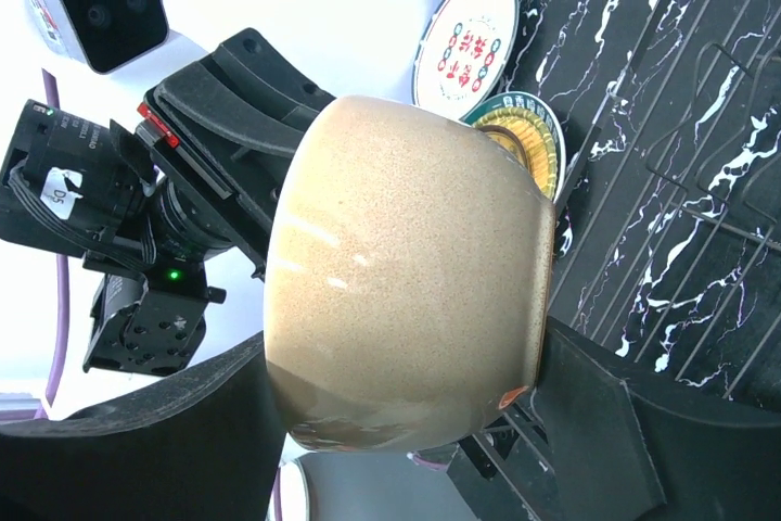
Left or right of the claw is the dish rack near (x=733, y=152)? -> Confirmed: right.
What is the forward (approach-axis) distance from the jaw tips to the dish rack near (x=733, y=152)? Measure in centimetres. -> The dish rack near (x=733, y=152) is 19.7 centimetres ahead.
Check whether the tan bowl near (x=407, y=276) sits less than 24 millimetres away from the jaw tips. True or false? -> false
